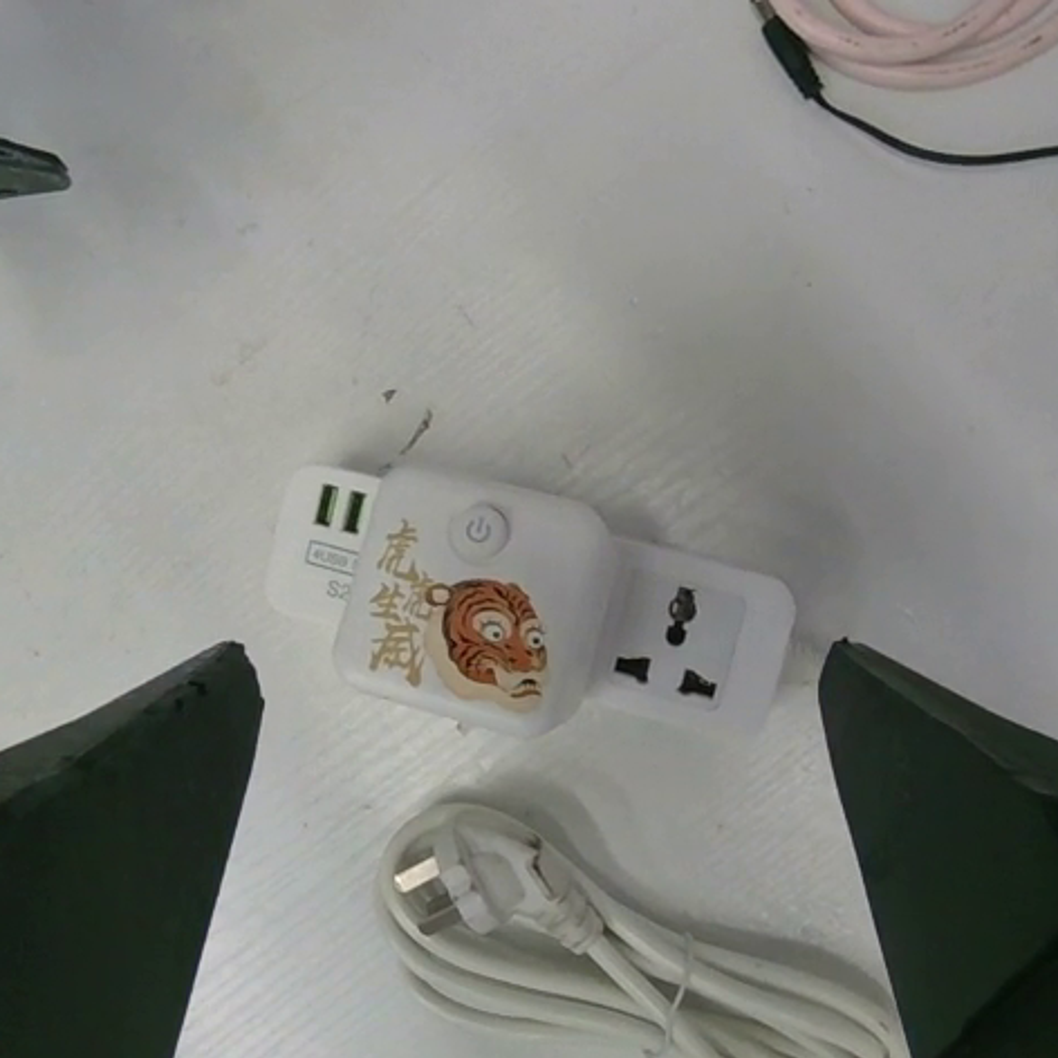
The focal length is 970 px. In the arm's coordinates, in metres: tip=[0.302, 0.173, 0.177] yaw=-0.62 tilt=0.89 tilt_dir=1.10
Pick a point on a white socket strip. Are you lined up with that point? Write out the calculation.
White socket strip: pixel (689, 639)
Spot straight below the gripper: (600, 626)
Offset right in the image ≈ 0.017 m
Offset up in the image ≈ -0.007 m
Image right, in the arm's axes = (cos(yaw), sin(yaw)) = (cos(-0.62), sin(-0.62)) = (0.814, -0.581)
Image up, in the arm's axes = (-sin(yaw), cos(yaw)) = (0.581, 0.814)
Move = offset right · image right + offset up · image up = 0.017 · (0.814, -0.581) + (-0.007) · (0.581, 0.814) = (0.010, -0.016) m
Target = tip + move = (0.302, 0.173) + (0.010, -0.016) = (0.312, 0.157) m
Distance to move = √(0.010² + (-0.016)²) = 0.019 m
Lined up (within 0.02 m)? 0.019 < 0.02, so yes
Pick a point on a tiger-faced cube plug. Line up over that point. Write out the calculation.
Tiger-faced cube plug: pixel (467, 601)
Spot straight below the gripper: (600, 626)
Offset right in the image ≈ -0.027 m
Offset up in the image ≈ 0.007 m
Image right, in the arm's axes = (cos(yaw), sin(yaw)) = (cos(-0.62), sin(-0.62)) = (0.814, -0.581)
Image up, in the arm's axes = (-sin(yaw), cos(yaw)) = (0.581, 0.814)
Move = offset right · image right + offset up · image up = -0.027 · (0.814, -0.581) + 0.007 · (0.581, 0.814) = (-0.018, 0.021) m
Target = tip + move = (0.302, 0.173) + (-0.018, 0.021) = (0.284, 0.194) m
Distance to move = √((-0.018)² + 0.021²) = 0.028 m
Lined up to begin with (within 0.02 m)? 0.028 ≥ 0.02, so no
